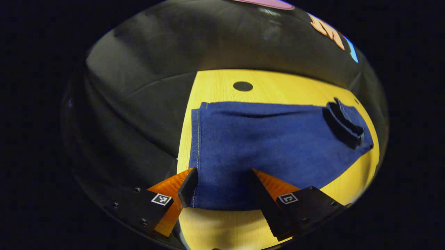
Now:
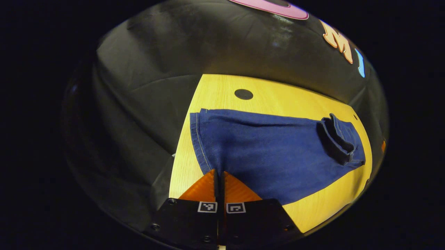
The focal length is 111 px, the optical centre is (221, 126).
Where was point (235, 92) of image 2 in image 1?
[234, 85]
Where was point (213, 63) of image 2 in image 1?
[207, 59]
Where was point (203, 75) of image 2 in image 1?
[198, 72]
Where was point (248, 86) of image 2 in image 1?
[246, 78]
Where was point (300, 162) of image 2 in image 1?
[313, 150]
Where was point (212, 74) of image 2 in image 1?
[207, 70]
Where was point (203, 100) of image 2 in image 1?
[201, 97]
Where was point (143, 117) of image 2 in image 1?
[141, 122]
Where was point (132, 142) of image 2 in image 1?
[134, 149]
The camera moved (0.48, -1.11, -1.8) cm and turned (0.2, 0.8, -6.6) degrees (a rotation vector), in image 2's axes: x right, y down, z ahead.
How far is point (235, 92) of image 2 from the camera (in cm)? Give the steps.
Match in image 1: (234, 85)
Lens distortion: too large to triangulate
Depth by eye ≈ 30.4 cm
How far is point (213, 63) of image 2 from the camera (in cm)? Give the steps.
Match in image 1: (207, 59)
Lens distortion: too large to triangulate
Depth by eye ≈ 31.7 cm
